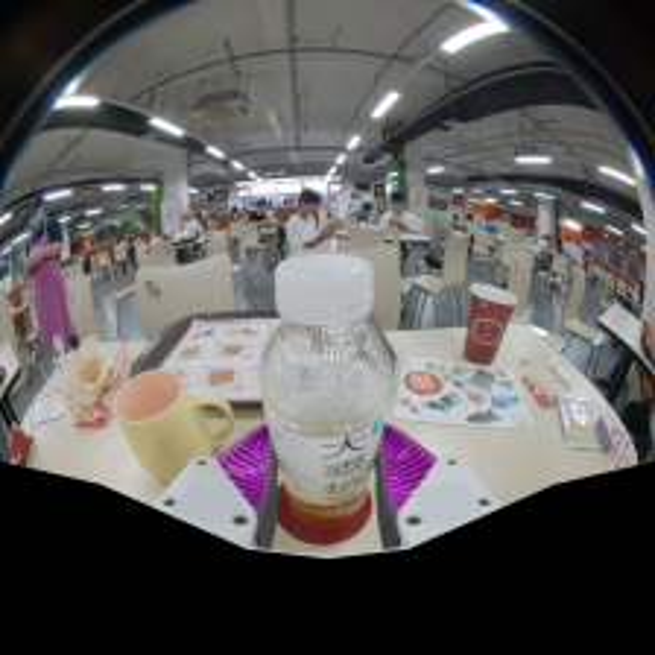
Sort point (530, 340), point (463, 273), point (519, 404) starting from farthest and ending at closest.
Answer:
point (463, 273) → point (530, 340) → point (519, 404)

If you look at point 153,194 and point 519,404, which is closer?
point 519,404

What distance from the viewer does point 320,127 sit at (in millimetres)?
4829

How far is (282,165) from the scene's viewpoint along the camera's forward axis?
6.702m

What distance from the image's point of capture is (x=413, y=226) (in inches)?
109.87

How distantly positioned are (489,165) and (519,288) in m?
6.527

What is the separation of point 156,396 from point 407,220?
3.102 metres

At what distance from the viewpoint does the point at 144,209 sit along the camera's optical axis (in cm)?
536.4

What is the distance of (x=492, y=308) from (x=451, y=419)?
0.607 ft

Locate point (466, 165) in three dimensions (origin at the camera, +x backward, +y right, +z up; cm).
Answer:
(-542.6, 400.1, 466.3)

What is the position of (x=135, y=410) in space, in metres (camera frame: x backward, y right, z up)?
(-0.205, -0.207, -0.091)

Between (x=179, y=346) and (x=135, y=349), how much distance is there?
0.427 feet

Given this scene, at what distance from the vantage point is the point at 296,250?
8.111 ft

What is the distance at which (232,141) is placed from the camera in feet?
16.035

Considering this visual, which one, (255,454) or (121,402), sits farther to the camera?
(121,402)

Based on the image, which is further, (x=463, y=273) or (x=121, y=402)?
(x=463, y=273)

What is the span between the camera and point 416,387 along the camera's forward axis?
345 millimetres

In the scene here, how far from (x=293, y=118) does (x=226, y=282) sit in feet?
18.895

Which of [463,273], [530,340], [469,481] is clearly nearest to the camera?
[469,481]

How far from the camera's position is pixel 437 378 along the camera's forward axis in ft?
1.185

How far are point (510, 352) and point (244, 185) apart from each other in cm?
827.7

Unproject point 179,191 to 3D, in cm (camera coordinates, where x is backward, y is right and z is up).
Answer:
(-515.2, -388.2, 354.4)

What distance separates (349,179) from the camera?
23.021ft
